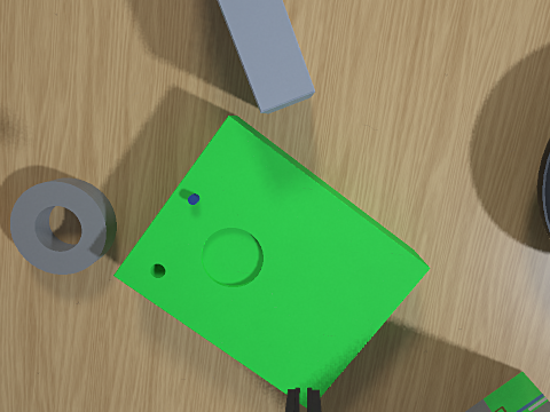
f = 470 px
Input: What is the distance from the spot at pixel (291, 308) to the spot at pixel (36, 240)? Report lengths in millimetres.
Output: roughly 181 mm
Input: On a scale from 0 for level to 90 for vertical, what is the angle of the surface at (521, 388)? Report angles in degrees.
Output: roughly 90 degrees
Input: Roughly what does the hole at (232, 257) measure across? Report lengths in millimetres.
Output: roughly 40 mm
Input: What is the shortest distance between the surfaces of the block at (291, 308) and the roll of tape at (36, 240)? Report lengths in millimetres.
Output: roughly 18 mm
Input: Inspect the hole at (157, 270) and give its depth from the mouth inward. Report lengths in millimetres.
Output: roughly 14 mm
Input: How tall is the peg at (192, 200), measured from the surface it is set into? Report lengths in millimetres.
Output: roughly 6 mm
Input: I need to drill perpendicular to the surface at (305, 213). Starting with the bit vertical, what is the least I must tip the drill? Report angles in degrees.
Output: roughly 0 degrees
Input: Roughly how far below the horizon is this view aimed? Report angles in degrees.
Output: roughly 79 degrees
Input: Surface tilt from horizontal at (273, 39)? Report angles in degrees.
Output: roughly 0 degrees
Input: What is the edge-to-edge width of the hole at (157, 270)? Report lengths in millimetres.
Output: roughly 10 mm
